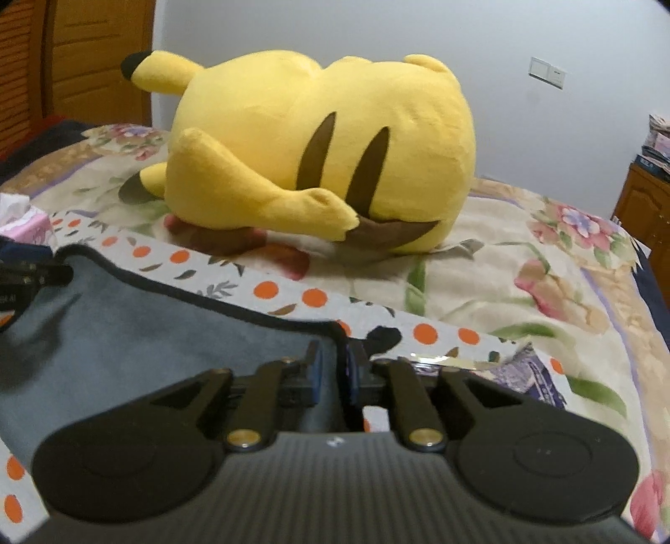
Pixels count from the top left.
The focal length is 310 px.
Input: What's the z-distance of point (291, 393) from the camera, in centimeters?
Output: 8.8 centimetres
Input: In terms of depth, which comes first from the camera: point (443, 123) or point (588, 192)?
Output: point (443, 123)
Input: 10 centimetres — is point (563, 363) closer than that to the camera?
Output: nope
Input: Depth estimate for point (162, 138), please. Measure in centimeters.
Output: 62.5 centimetres
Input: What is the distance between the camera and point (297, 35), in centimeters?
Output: 106.2 centimetres
